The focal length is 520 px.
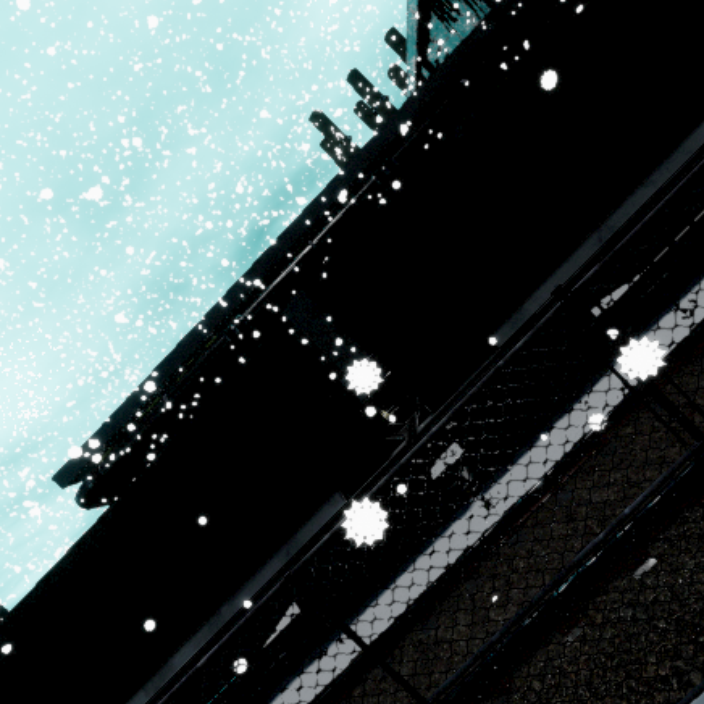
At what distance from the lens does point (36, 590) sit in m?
8.70

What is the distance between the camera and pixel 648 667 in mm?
2873

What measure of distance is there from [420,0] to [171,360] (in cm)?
2266

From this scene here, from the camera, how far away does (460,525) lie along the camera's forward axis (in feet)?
24.3

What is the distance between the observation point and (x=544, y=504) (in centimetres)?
571

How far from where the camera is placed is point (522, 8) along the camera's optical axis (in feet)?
79.2

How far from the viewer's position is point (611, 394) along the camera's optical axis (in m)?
6.86

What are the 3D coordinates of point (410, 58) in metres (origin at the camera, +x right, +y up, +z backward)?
(3.96, 18.18, -34.53)

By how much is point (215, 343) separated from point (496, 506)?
20.4m

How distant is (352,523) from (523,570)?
13.6ft

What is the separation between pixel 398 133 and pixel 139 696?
2356 centimetres

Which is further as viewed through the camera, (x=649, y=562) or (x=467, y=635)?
(x=467, y=635)

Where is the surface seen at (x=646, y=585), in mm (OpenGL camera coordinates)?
(2114, -1685, -3342)

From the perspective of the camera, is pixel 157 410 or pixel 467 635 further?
pixel 157 410

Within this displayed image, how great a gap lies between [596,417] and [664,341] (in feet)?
10.4

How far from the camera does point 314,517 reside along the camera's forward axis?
8066 mm

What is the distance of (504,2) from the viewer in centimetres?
2460

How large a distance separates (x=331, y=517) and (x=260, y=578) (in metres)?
1.55

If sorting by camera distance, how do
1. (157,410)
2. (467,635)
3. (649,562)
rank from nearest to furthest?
(649,562) < (467,635) < (157,410)

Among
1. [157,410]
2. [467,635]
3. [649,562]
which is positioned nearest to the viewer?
[649,562]

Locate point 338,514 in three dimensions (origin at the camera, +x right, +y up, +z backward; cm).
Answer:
(-19, -257, -787)

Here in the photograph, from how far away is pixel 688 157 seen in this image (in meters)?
7.38
